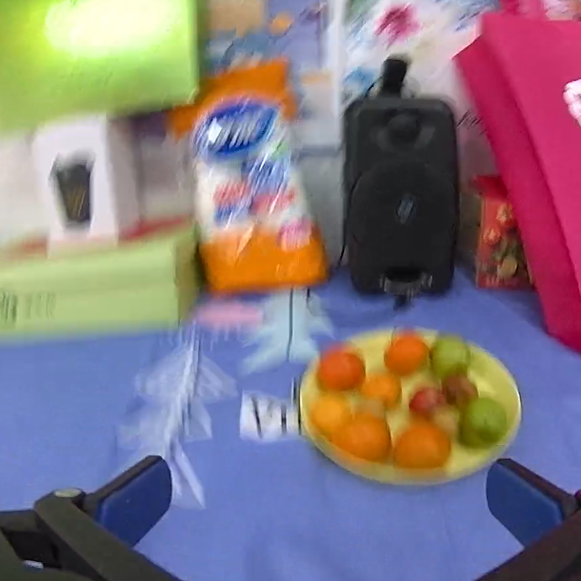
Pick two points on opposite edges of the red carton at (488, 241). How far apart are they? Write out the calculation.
Real span ≈ 12.8 cm
Edges: (473, 184), (501, 288)
Span in pixels = √((501 - 473)² + (288 - 184)²) = 108 px
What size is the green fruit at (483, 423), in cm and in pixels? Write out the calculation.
Real span ≈ 3.7 cm
Edges: (483, 397), (483, 448)
Span in pixels = 448 - 397 = 51 px
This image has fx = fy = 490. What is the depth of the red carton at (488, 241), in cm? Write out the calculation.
Distance = focal length × real span / span in pixels = 490 × 12.8 / 108 = 58.1 cm
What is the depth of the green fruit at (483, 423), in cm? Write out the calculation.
Distance = focal length × real span / span in pixels = 490 × 3.7 / 51 = 35.5 cm
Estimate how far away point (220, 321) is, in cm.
51.9
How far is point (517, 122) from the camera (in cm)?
45.7
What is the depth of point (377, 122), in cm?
47.2
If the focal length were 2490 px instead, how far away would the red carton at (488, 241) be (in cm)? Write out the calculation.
Distance = focal length × real span / span in pixels = 2490 × 12.8 / 108 = 295.1 cm
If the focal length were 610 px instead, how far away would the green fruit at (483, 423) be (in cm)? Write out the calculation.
Distance = focal length × real span / span in pixels = 610 × 3.7 / 51 = 44.3 cm
